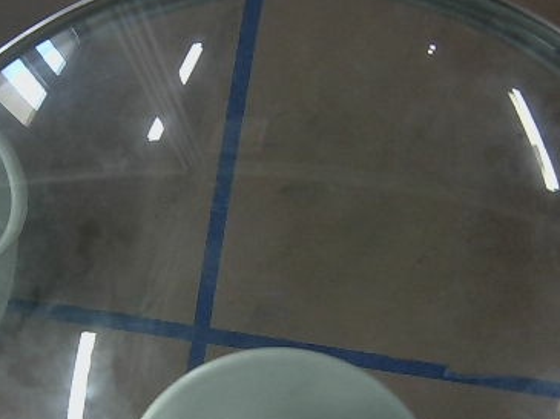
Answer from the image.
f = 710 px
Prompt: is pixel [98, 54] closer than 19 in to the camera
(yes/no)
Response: yes

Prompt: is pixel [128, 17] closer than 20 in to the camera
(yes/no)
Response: yes

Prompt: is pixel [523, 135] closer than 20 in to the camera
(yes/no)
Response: yes

